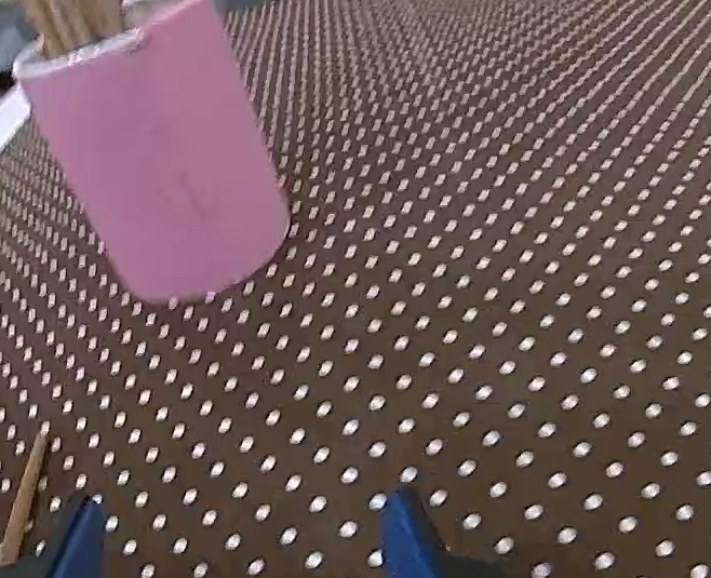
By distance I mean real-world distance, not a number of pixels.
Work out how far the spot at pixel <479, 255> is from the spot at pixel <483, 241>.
0.3 in
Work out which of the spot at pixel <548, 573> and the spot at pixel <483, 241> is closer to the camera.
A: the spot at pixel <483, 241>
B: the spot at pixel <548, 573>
B
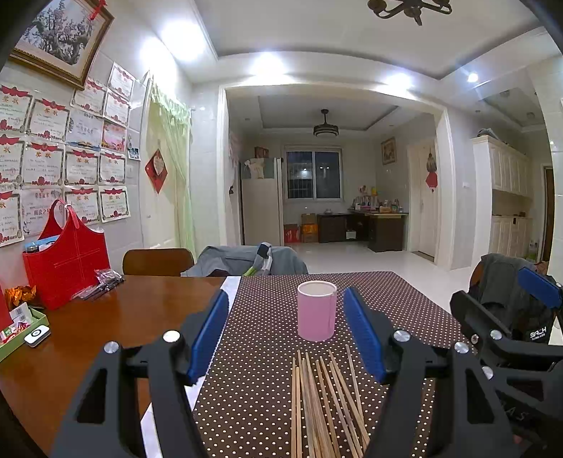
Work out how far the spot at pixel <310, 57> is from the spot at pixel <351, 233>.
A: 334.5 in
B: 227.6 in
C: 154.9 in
C
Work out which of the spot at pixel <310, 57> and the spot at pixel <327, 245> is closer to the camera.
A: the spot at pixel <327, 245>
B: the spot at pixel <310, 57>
B
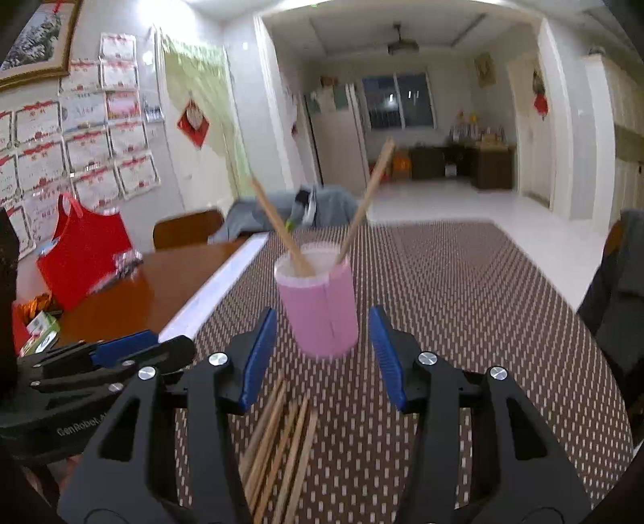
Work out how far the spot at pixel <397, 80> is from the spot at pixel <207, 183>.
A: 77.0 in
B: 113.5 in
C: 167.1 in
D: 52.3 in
C
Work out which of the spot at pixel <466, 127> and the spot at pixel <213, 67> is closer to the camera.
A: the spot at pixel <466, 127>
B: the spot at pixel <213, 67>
B
